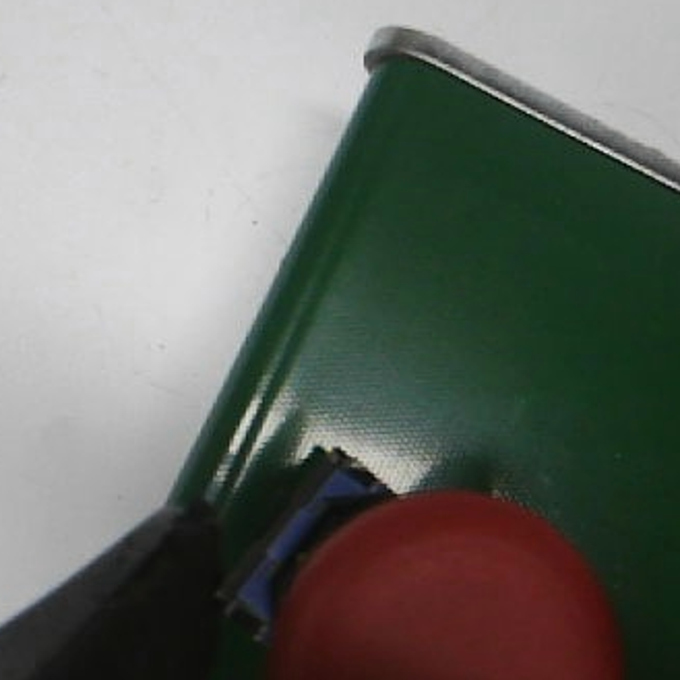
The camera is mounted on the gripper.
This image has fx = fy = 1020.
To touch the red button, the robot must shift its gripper 0.2cm left, 0.2cm down and 0.2cm back.
